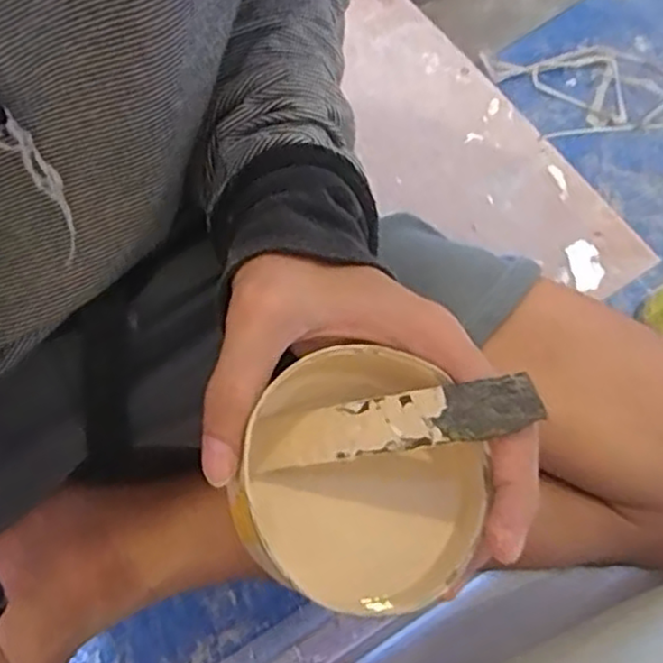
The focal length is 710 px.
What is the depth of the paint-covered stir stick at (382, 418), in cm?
24.2
